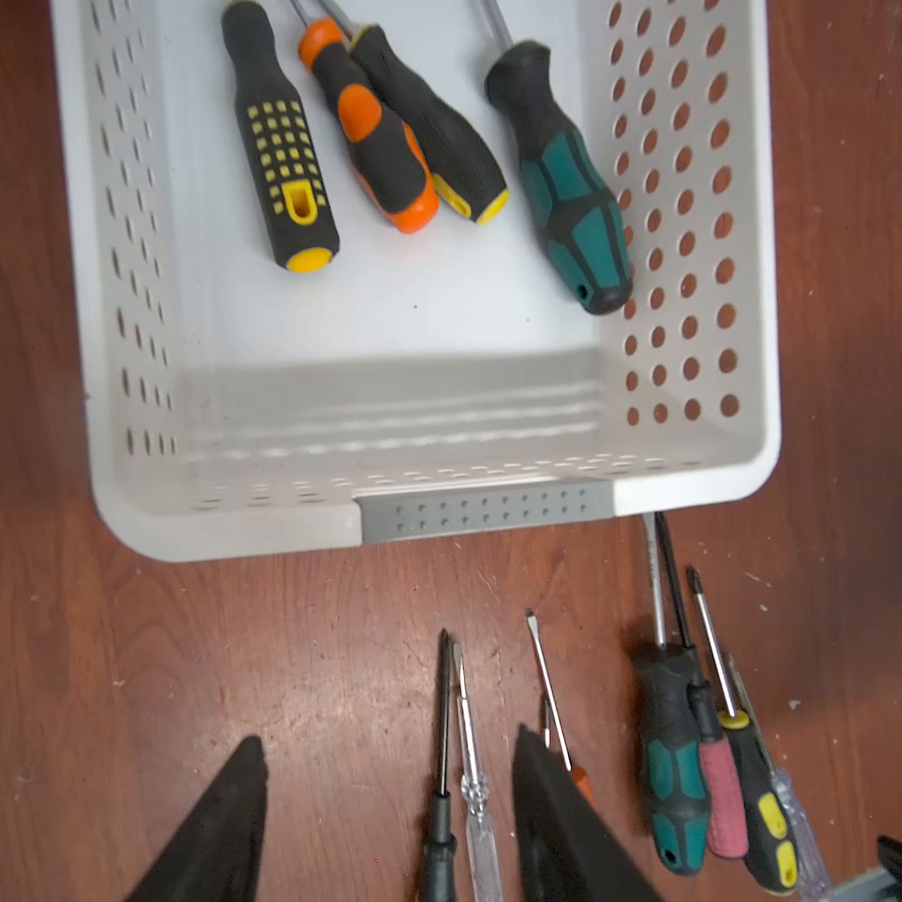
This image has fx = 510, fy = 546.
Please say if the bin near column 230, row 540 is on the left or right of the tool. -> Left.
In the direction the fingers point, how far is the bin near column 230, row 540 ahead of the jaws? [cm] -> 5cm.
